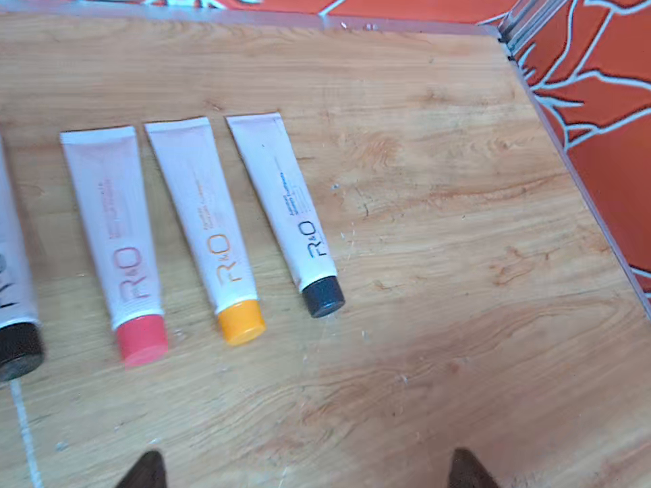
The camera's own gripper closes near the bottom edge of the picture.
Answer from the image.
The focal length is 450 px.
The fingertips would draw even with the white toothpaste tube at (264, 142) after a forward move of 30.0 cm.
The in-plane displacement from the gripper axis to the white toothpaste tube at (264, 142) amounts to 3.0 cm to the left and 2.9 cm down.
